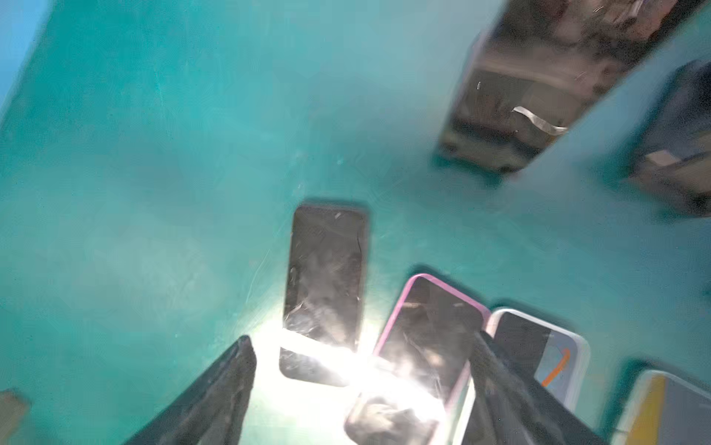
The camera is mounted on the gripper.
Q1. Along the approach vector, what's the offset from the TCP to the phone at pixel (329,230) (m)?
A1. 0.142 metres

Q2. is the phone at pixel (329,230) left of the jaws
A2. yes

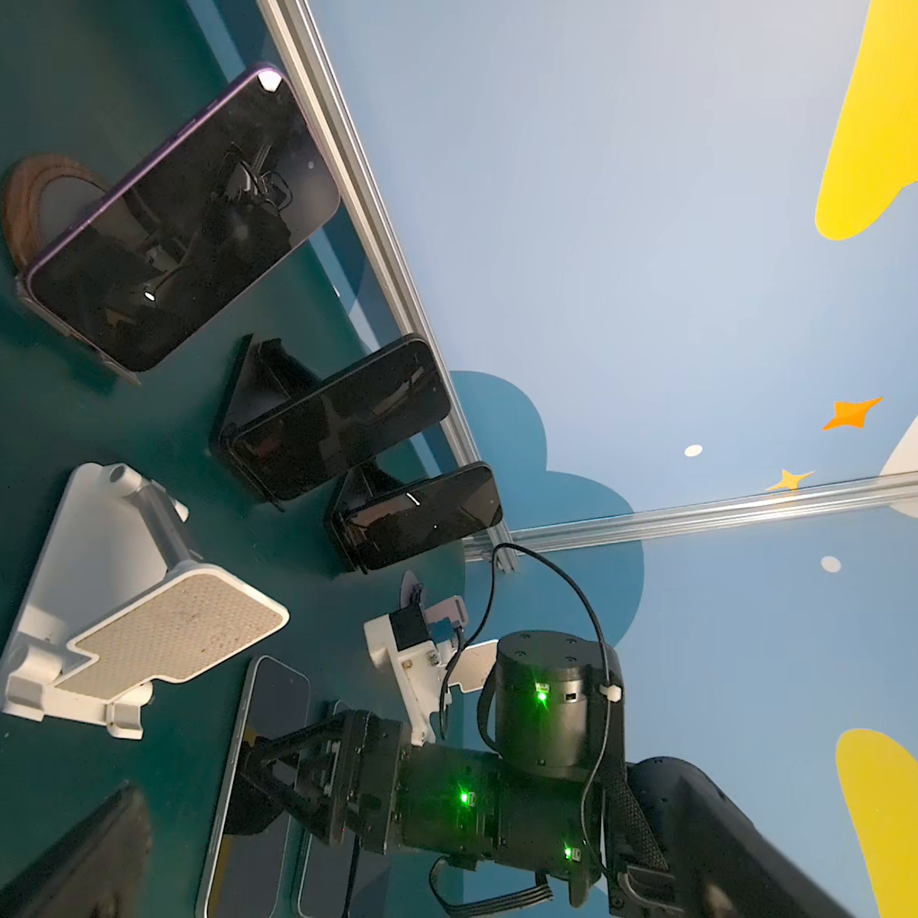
Q3. Along the approach vector, what's the offset from the TCP to the phone at pixel (228,199) (m)?
A3. 0.198 metres

Q4. is the phone at pixel (228,199) left of the jaws
A4. yes

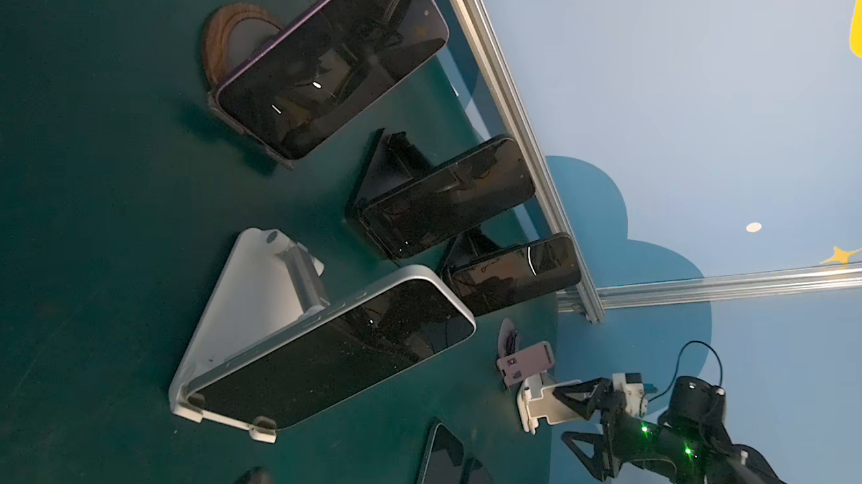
Q5. Along the approach vector, what's the offset from the TCP to the white stand at pixel (267,289) (m)?
A5. 0.169 metres

Q6. is the phone at pixel (371,30) left of the jaws
A6. yes

